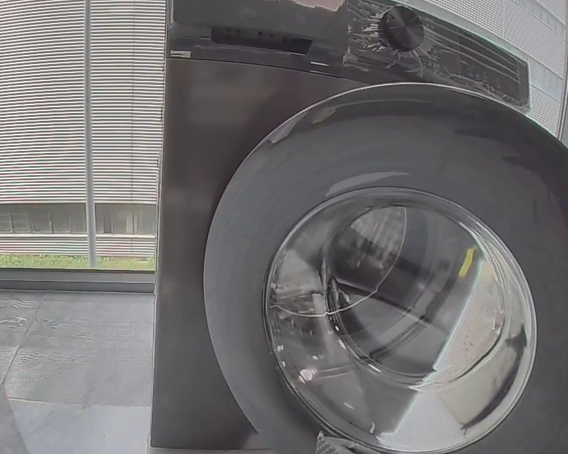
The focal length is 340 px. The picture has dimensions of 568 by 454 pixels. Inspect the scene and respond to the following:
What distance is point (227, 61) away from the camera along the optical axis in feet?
1.267

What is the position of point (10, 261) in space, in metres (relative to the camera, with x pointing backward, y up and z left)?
(-1.010, -0.112, 1.024)

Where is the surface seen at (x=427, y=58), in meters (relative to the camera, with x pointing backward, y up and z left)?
(-0.460, 0.225, -0.206)

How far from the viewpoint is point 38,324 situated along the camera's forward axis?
83.7cm

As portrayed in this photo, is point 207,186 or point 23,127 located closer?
point 207,186

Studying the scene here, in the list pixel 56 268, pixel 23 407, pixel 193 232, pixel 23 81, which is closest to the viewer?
pixel 193 232

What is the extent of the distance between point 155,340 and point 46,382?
1.515ft

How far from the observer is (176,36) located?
14.16 inches

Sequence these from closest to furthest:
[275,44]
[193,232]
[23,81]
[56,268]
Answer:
[275,44]
[193,232]
[23,81]
[56,268]

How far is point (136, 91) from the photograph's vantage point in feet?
3.318

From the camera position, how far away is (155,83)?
40.30 inches

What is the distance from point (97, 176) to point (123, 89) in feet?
1.015

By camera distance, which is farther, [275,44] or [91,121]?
[91,121]

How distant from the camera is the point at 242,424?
60.3 centimetres

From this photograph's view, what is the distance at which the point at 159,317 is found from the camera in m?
0.470

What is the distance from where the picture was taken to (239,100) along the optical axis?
406mm

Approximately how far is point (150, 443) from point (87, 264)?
79.3 centimetres

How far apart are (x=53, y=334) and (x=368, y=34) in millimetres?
1048

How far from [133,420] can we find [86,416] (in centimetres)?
11.2

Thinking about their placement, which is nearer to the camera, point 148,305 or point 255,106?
point 255,106

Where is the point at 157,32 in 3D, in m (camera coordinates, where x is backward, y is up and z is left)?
(-0.974, 0.634, 0.353)

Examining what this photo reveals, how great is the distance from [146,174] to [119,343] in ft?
1.911

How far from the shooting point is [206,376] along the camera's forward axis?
0.533 metres
